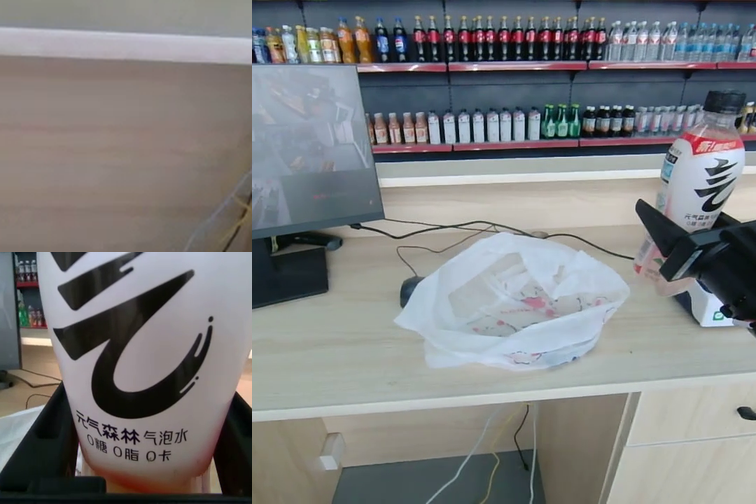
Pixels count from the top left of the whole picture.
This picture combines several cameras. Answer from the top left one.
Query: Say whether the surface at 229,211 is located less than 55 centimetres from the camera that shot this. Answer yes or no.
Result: No.
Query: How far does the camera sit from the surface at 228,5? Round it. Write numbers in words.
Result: Forty centimetres.
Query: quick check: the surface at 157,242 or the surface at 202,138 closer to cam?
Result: The surface at 202,138.
